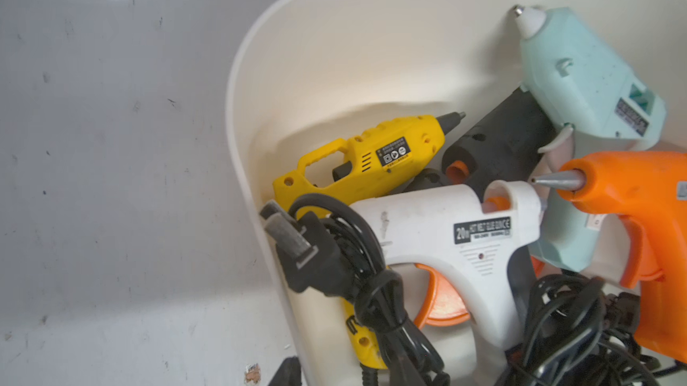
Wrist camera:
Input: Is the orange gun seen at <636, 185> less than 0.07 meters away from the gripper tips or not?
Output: No.
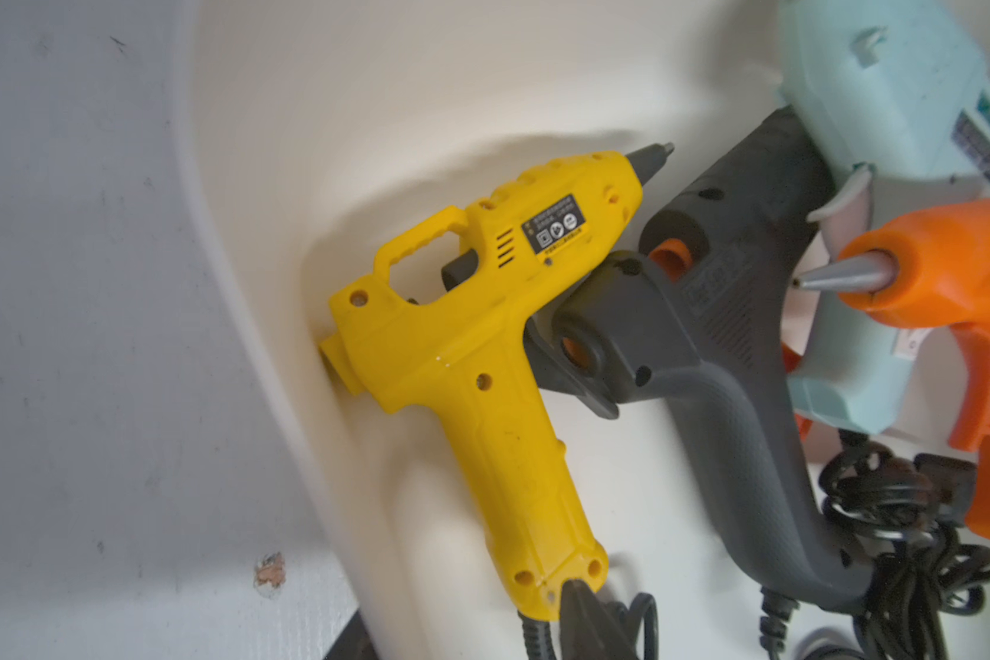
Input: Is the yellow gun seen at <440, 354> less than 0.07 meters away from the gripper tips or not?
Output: Yes.
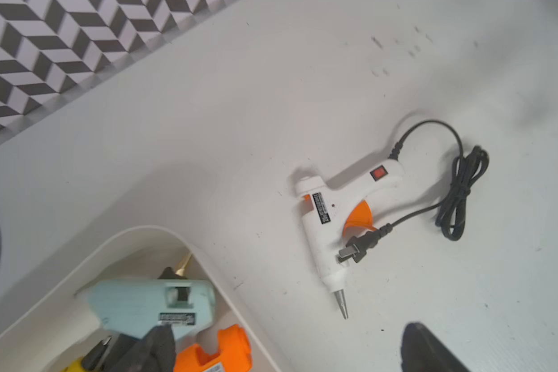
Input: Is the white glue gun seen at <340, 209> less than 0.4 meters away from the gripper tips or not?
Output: Yes.
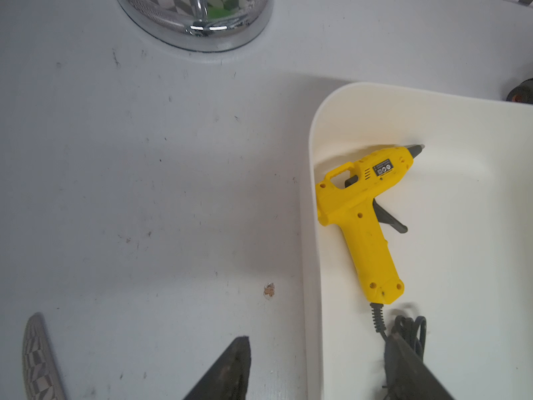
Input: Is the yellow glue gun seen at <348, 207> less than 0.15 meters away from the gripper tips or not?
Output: Yes.
